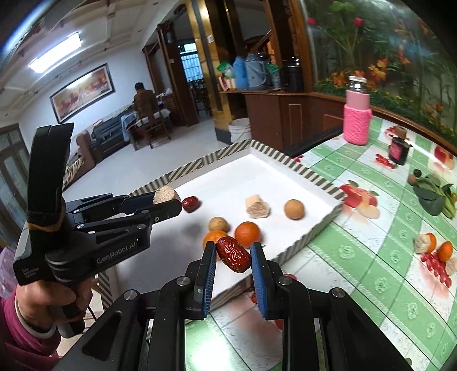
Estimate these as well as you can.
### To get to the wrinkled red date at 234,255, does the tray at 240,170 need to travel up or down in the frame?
Down

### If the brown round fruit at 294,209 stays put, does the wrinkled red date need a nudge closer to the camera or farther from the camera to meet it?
Farther

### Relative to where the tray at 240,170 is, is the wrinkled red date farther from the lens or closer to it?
Closer

